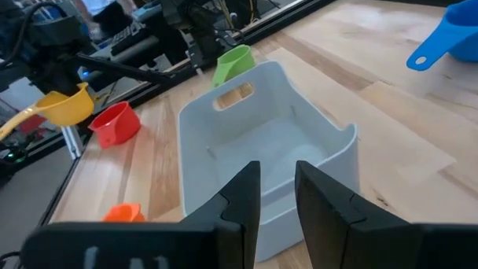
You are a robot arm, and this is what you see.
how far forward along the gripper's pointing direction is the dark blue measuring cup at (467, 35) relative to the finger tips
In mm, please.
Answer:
184 mm
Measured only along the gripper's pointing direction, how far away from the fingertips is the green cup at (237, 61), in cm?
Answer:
41.4 cm
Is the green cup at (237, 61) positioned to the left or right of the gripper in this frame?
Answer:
Left
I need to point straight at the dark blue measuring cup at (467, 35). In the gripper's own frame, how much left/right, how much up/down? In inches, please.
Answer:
Right by 8.2 in, then up by 2.2 in
